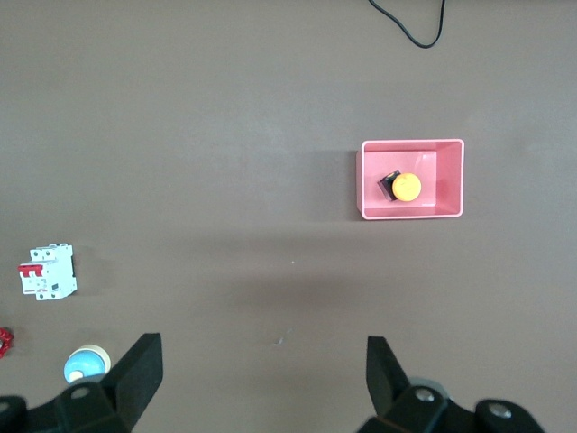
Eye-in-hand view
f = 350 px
Relative to the camera, the pink tray at (435, 160) sits at a depth of 552 mm.
Relative to the camera, the yellow button at (407, 184) sits at a depth of 476 mm.
Edge to edge, the yellow button at (407, 184) spans 39 mm.
